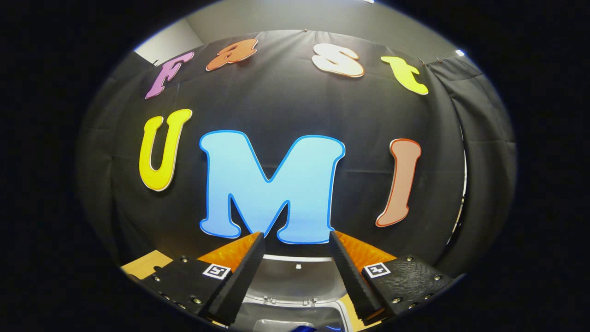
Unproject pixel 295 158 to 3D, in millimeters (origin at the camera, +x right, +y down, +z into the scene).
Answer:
(-3, -28, 297)

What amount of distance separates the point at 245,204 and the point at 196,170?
16.2 cm

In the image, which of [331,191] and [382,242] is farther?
[382,242]

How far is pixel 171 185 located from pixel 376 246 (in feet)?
2.084

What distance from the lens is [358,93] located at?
32.5 cm

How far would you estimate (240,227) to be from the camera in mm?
297

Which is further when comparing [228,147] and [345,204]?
[345,204]

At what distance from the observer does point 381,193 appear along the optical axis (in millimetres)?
326

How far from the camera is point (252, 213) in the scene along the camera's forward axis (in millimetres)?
293

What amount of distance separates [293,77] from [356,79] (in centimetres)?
18.8

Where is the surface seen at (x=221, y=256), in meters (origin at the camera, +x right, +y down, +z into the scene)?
(-0.057, 0.073, 0.083)

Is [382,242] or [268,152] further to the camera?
[382,242]

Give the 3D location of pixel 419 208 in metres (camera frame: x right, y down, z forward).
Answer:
(0.404, 0.140, 0.341)

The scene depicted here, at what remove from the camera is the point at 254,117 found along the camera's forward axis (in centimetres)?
31.0

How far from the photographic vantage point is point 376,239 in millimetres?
340

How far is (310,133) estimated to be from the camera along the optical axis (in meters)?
0.311

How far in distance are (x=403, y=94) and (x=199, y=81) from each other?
0.683 metres

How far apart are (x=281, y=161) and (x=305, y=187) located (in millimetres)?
79

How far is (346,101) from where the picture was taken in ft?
1.055

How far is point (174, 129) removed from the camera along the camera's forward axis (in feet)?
0.995

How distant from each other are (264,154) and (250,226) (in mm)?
185
